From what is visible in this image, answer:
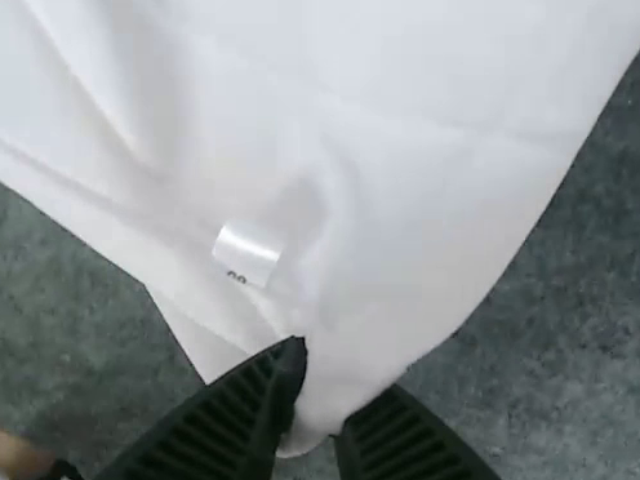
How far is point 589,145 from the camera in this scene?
0.178m

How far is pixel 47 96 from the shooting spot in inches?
6.68

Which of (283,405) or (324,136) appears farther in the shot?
(324,136)

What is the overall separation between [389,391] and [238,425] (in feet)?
0.099

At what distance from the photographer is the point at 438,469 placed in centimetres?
9.1

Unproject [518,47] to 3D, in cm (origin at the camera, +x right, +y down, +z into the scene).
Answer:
(5.4, -5.3, 15.9)

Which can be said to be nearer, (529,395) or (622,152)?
(622,152)

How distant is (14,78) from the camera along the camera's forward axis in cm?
16.9

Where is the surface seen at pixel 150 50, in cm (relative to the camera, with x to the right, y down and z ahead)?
(-4.7, -5.2, 16.6)

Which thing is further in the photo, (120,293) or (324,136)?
(120,293)

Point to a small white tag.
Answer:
[247, 257]

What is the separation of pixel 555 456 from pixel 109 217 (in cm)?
18.8

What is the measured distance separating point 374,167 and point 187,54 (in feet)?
0.199

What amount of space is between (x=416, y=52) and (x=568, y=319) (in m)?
0.109

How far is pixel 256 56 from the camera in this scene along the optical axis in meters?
0.166

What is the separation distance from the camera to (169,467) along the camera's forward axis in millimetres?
90

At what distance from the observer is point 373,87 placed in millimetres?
165

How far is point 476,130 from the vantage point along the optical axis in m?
0.166
